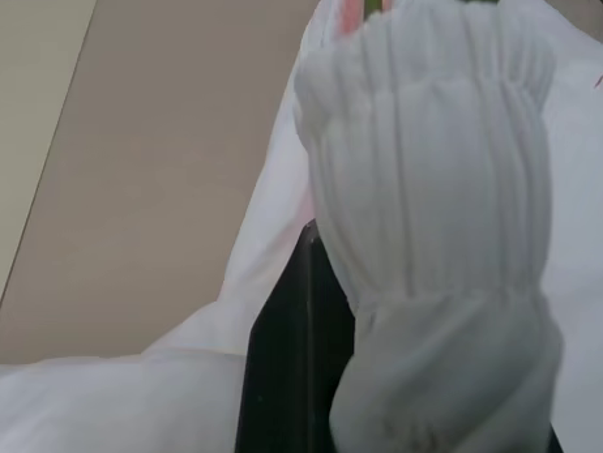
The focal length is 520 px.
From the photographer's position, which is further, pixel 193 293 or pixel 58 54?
pixel 58 54

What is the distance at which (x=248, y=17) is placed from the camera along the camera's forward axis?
395mm

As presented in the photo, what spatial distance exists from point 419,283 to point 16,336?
0.876ft

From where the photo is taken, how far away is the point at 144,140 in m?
0.336

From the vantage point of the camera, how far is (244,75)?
1.168 feet

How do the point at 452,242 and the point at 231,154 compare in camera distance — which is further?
the point at 231,154

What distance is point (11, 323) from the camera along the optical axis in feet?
0.922

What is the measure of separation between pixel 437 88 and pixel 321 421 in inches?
1.88

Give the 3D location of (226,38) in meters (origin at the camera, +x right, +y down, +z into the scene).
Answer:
(-0.056, -0.142, 0.384)

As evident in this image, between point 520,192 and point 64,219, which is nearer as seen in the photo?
point 520,192

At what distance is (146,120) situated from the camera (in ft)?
1.137

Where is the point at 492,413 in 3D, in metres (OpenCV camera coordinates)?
(0.026, 0.026, 0.071)

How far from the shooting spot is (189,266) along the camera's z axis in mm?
280

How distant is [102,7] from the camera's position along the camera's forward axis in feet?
1.433

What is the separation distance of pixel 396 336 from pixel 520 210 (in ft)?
0.086

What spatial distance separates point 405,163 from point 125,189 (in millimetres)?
272

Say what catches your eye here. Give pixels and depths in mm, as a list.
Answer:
- waistband [426,145]: 72 mm

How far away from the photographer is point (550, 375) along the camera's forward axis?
7.4 centimetres
